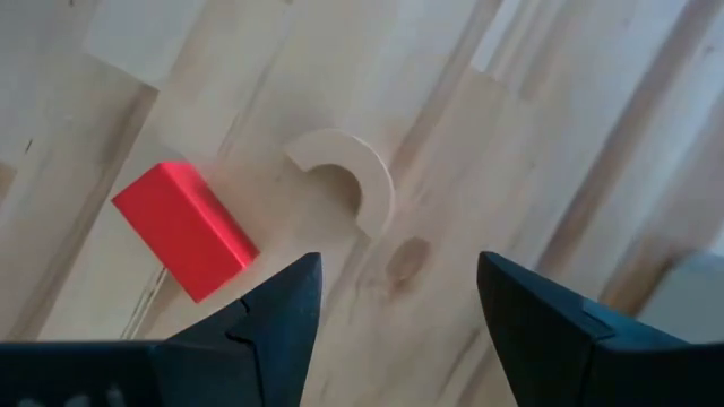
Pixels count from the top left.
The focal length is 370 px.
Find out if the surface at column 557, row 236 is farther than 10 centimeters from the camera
yes
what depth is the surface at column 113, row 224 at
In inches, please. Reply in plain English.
The camera sees the surface at column 113, row 224 at a depth of 7.4 inches.
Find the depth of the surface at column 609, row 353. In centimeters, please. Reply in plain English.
In this image, the depth of the surface at column 609, row 353 is roughly 5.7 centimeters.
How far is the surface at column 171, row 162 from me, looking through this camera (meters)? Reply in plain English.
The surface at column 171, row 162 lies at roughly 0.169 meters from the camera.
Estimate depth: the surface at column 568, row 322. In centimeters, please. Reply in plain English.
In this image, the depth of the surface at column 568, row 322 is roughly 6.6 centimeters.
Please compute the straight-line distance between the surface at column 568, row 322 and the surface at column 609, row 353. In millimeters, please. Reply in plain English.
The Euclidean distance from the surface at column 568, row 322 to the surface at column 609, row 353 measures 9 millimeters.
